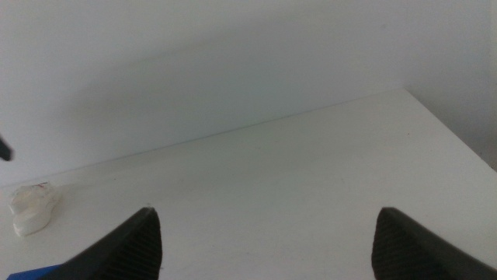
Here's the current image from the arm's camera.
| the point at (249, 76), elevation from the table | 9.2 centimetres |
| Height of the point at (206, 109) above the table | 5.4 centimetres |
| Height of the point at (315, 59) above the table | 9.2 centimetres |
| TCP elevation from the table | 17.6 centimetres |
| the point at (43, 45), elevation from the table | 23.7 centimetres |
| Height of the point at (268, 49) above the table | 12.8 centimetres |
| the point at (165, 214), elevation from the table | 0.0 centimetres |
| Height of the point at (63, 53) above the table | 21.6 centimetres |
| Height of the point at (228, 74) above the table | 10.6 centimetres |
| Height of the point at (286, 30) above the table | 15.1 centimetres |
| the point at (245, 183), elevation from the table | 0.0 centimetres |
